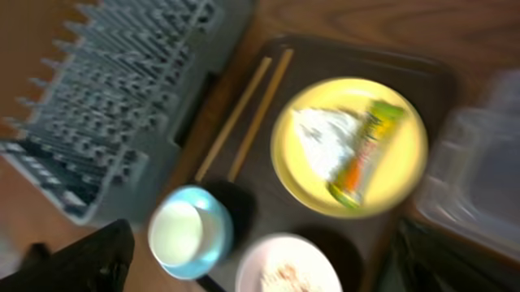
Operator: Where is the small white cup left-right relative to the gripper fingers, and how far? Tell me briefly.
Robot: 9.0 cm to the left to line up with the small white cup.
Operator: How far sideways must you move the gripper to be aligned with the white bowl at (282, 248)? Tell me briefly.
Robot: My estimate is 2.9 cm to the right.
Operator: My hand camera: how far up or down to the white bowl at (282, 248) from my aim? Tell me briefly.
Robot: 17.9 cm down.
